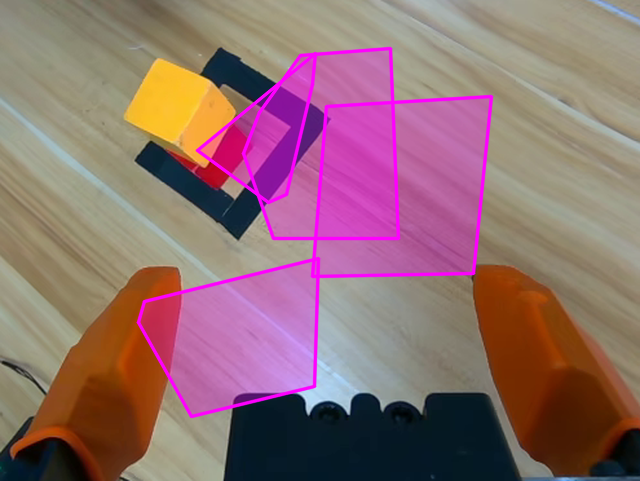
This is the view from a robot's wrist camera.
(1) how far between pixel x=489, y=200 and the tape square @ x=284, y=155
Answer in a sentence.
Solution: The distance is about 5.4 in.
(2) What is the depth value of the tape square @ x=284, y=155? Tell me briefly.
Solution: Looks like 13.6 in.
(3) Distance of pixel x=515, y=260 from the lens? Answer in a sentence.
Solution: I'd estimate 12.0 in.
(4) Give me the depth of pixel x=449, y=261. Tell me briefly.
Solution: Somewhere near 12.3 in.
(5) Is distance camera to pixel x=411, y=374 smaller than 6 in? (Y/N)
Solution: N.
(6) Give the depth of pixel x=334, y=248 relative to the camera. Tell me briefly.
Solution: Around 12.9 in.
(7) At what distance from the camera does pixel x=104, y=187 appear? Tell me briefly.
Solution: Around 14.4 in.
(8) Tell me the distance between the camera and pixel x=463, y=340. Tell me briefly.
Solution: Estimated at 11.9 in.
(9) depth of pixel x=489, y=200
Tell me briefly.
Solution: 12.4 in.
